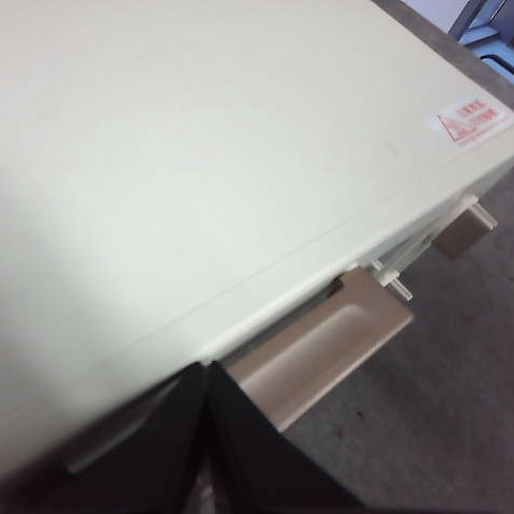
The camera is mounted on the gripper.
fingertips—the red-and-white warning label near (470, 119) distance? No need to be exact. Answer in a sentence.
Measured at the fingertips, my distance to the red-and-white warning label near (470, 119) is 0.17 metres.
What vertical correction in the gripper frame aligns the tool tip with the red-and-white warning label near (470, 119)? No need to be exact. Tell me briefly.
Shift 0.05 metres up.
